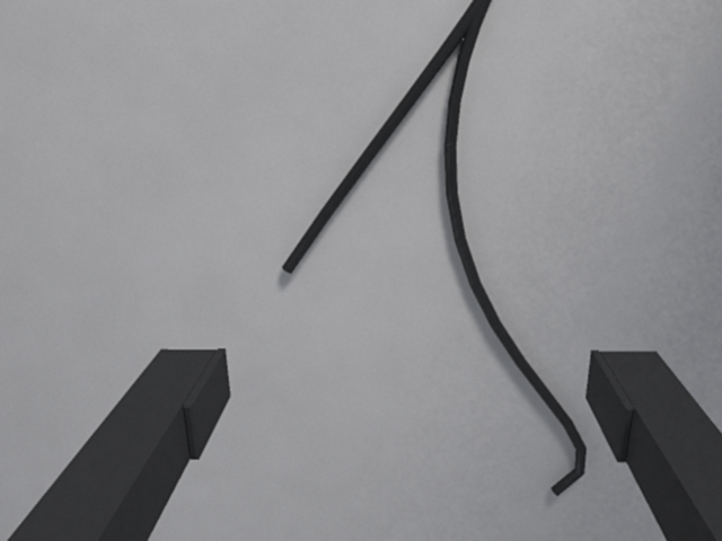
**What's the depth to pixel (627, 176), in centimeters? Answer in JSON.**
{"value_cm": 17.1}

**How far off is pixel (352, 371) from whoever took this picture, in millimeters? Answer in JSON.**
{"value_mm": 195}

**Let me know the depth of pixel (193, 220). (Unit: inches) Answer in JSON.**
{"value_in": 7.2}

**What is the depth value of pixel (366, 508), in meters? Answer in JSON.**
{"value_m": 0.211}

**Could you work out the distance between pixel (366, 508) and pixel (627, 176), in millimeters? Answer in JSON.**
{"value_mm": 135}

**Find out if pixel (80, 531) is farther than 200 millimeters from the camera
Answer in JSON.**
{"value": false}

